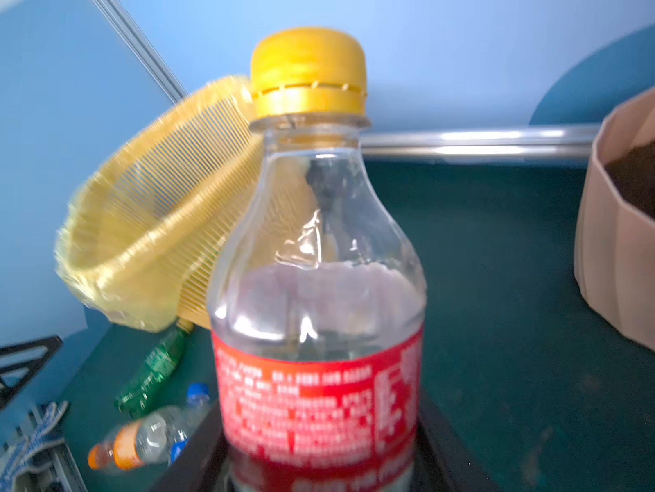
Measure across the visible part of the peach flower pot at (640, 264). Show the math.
True size ≈ 22.3 cm
Edges: (638, 95), (638, 342)
Size in pixels = 342 - 95 = 247 px
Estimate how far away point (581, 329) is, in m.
0.31
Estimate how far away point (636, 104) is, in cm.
24.7
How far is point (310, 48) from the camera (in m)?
0.06
